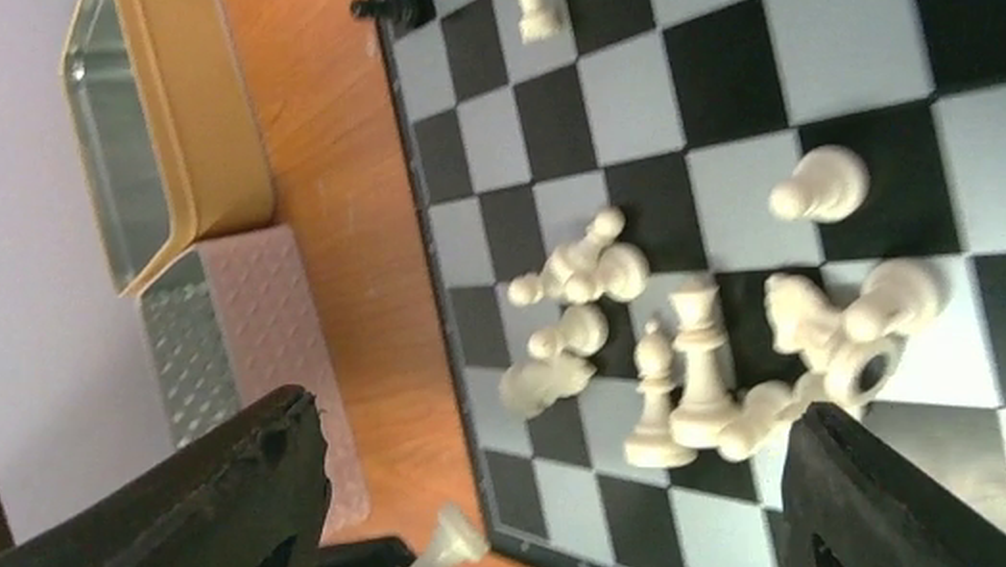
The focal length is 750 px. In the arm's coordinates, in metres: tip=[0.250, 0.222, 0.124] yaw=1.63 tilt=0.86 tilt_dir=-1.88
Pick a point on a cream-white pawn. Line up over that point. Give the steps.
Cream-white pawn: pixel (901, 298)
Spot straight below the gripper: (898, 257)
Offset right in the picture ≈ 0.004 m
Offset up in the picture ≈ -0.006 m
Picture right, in the arm's axes = (cos(yaw), sin(yaw)) = (cos(1.63), sin(1.63)) = (-0.059, 0.998)
Picture up, in the arm's axes = (-sin(yaw), cos(yaw)) = (-0.998, -0.059)
Move = offset right · picture right + offset up · picture up = 0.004 · (-0.059, 0.998) + (-0.006) · (-0.998, -0.059) = (0.006, 0.004) m
Goal = tip + move = (0.250, 0.222) + (0.006, 0.004) = (0.256, 0.226) m
Distance to move = √(0.006² + 0.004²) = 0.007 m
Lined up to begin with (within 0.02 m)? 0.007 < 0.02, so yes
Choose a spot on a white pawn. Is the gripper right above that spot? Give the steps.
White pawn: pixel (828, 185)
Spot straight below the gripper: (898, 257)
Offset right in the picture ≈ -0.012 m
Offset up in the picture ≈ 0.016 m
Picture right, in the arm's axes = (cos(yaw), sin(yaw)) = (cos(1.63), sin(1.63)) = (-0.059, 0.998)
Picture up, in the arm's axes = (-sin(yaw), cos(yaw)) = (-0.998, -0.059)
Move = offset right · picture right + offset up · picture up = -0.012 · (-0.059, 0.998) + 0.016 · (-0.998, -0.059) = (-0.015, -0.013) m
Goal = tip + move = (0.250, 0.222) + (-0.015, -0.013) = (0.235, 0.209) m
Distance to move = √((-0.015)² + (-0.013)²) = 0.01985 m
Lined up (within 0.02 m)? 0.01985 < 0.02, so yes
